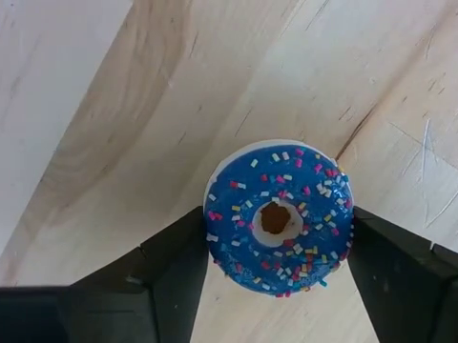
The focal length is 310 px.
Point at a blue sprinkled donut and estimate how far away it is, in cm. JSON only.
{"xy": [277, 171], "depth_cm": 8.6}
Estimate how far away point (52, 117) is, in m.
0.10
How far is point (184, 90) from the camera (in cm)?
10.0
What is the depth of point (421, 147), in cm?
10.6
